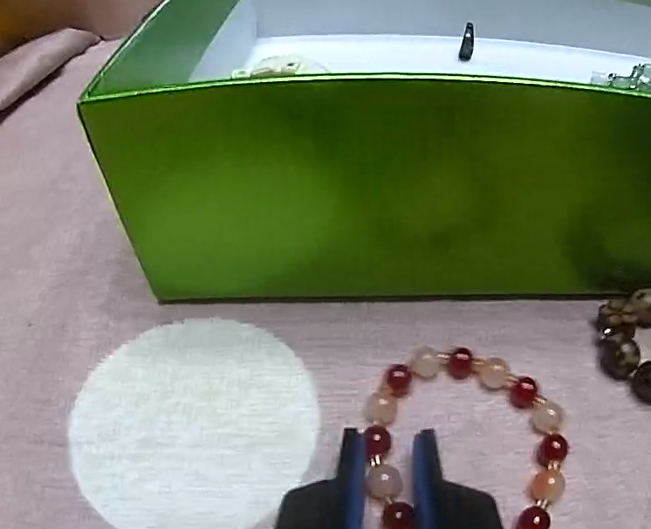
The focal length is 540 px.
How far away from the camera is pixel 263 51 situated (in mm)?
287

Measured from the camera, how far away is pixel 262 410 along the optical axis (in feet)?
0.452

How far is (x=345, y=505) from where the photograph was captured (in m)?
0.091

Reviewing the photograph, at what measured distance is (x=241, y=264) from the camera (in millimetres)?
151

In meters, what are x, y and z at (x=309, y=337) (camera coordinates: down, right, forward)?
(0.021, -0.005, 0.154)

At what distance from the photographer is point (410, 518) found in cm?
11.2

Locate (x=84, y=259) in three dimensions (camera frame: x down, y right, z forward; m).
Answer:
(-0.003, -0.089, 0.183)

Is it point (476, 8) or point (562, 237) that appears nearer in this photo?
point (562, 237)

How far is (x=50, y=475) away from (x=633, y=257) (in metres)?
0.179

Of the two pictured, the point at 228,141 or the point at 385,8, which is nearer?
the point at 228,141

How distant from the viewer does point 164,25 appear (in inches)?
6.38

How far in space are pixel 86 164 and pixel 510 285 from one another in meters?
0.188

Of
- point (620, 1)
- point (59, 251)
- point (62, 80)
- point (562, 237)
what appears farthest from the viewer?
point (62, 80)

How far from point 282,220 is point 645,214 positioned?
0.321 feet

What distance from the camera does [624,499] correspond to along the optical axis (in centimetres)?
11.0

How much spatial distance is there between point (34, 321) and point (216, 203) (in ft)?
0.280

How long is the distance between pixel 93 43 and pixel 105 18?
19 mm

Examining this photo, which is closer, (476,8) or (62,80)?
(476,8)

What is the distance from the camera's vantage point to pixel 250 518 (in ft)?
0.384

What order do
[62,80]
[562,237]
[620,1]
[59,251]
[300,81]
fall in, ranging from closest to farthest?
[300,81]
[562,237]
[59,251]
[620,1]
[62,80]

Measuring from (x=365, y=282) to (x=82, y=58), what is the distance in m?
0.287

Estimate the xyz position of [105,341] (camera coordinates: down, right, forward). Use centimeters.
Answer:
(2.3, -6.9, 15.7)

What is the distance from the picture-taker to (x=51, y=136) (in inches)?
9.88
